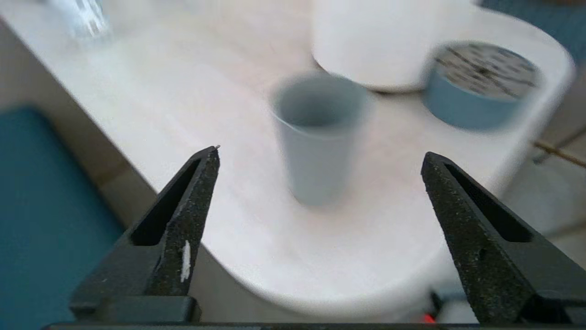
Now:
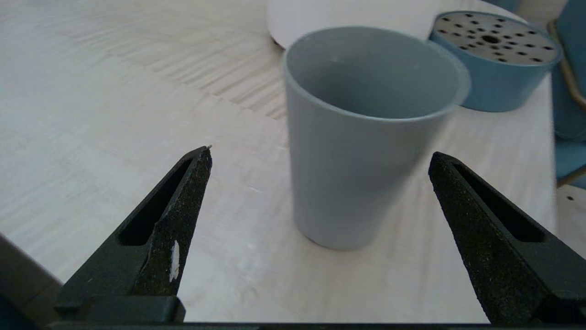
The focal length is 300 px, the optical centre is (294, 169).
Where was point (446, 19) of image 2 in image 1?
[453, 51]
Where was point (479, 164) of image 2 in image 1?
hidden
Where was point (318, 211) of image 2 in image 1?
[294, 181]
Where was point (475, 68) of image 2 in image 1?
[456, 97]
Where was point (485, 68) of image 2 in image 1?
[464, 98]
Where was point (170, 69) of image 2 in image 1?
[236, 74]
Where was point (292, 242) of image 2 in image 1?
[284, 201]
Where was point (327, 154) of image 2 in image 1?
[290, 149]
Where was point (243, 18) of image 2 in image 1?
[299, 32]
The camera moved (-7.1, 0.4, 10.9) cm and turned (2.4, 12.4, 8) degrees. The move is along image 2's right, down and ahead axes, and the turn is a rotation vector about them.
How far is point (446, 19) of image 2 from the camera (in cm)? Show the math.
Match in image 1: (453, 51)
Lens distortion: small
With the camera's turn undone = (453, 51) rotated by (-2.4, -12.4, -8) degrees = (361, 59)
Disparity in x = 361 − 446 = -85 px
Pixels from centre = 361 − 294 = 67 px
Depth = (focal length × move right − pixels from centre × move ahead) / disparity = (300 × (-7.1) − 67 × 10.9) / (-85) = (-2130 − 730.3) / (-85) = -2860.3 / (-85) = 33.7 cm
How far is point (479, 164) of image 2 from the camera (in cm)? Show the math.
Match in image 1: hidden, so can't triangulate
Depth ≈ 25.5 cm
